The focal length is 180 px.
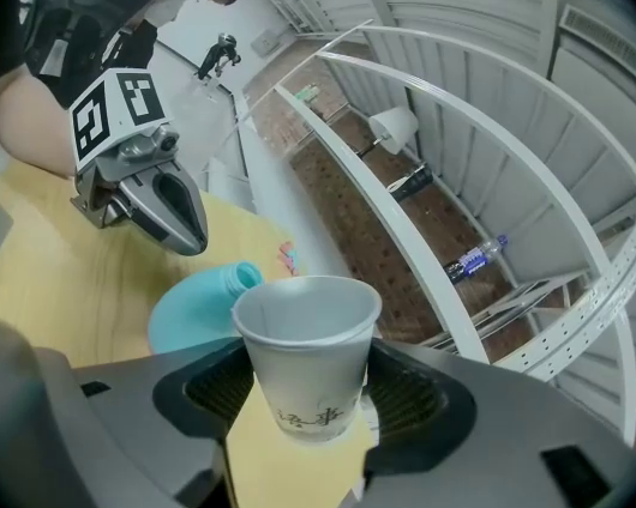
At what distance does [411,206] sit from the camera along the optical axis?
3.528 ft

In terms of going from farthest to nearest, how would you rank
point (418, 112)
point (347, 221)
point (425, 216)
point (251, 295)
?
point (347, 221), point (425, 216), point (418, 112), point (251, 295)

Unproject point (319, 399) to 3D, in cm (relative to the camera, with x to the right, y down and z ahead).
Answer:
(0.1, 6.4, 6.8)

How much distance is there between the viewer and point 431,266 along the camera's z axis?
388 mm

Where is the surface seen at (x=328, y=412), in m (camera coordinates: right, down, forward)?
(0.006, 0.078, 0.073)

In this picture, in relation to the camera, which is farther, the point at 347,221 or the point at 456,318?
the point at 347,221

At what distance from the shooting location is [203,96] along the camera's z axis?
2405mm

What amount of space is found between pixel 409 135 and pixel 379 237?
2.026 feet

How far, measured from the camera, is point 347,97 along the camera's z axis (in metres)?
1.342

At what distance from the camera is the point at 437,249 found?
949mm

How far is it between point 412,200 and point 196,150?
2.144 meters

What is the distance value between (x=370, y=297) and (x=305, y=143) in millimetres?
1996

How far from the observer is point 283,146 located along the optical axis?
1.895m

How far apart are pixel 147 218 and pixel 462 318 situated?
52.9 centimetres

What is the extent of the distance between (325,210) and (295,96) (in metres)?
0.912

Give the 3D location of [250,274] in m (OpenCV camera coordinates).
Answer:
(-0.046, 0.015, 0.119)

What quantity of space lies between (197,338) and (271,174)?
1.147m

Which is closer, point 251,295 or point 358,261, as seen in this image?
point 251,295

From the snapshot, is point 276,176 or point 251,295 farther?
point 276,176

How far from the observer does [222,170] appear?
59.40 inches

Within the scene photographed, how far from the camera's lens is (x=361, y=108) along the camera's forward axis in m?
1.286

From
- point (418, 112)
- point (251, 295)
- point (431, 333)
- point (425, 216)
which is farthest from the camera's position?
point (425, 216)

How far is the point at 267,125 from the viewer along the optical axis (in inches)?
88.58
